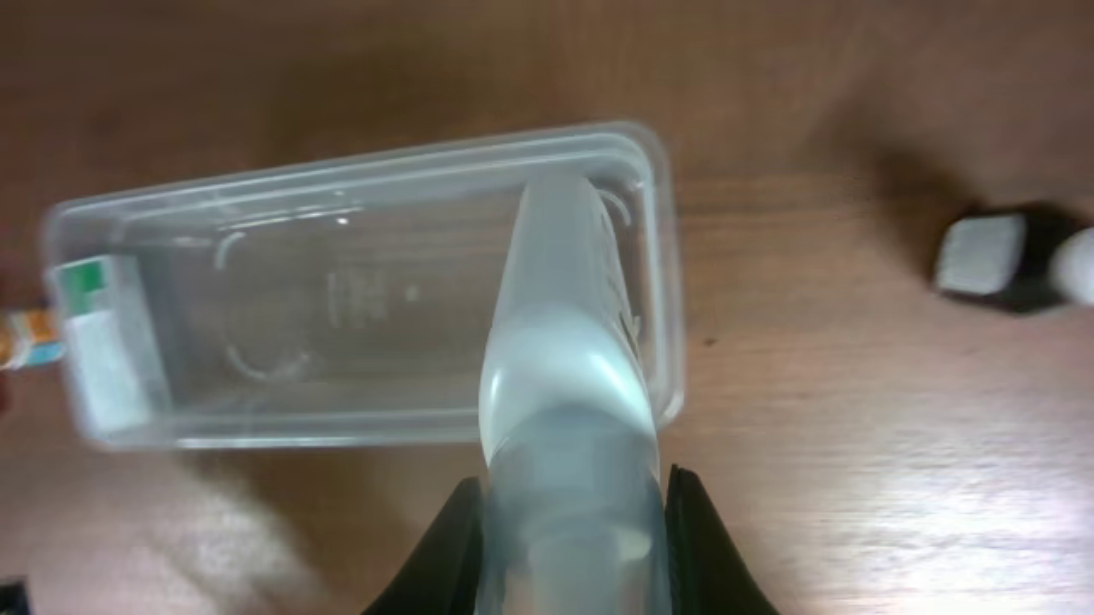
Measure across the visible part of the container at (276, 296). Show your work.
Actual span ≈ 19.1 cm
Opposite edges: (353, 157), (377, 443)
Span in the image = √((377 - 353)² + (443 - 157)²) = 287 px
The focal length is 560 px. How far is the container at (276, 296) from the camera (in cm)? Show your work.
Depth = focal length × actual span / span in the image = 560 × 19.1 / 287 = 37.3 cm
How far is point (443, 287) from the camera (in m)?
0.355
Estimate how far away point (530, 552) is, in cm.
7.8
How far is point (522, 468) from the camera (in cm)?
8.4
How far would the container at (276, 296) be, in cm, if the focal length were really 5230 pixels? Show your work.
Depth = focal length × actual span / span in the image = 5230 × 19.1 / 287 = 348.1 cm
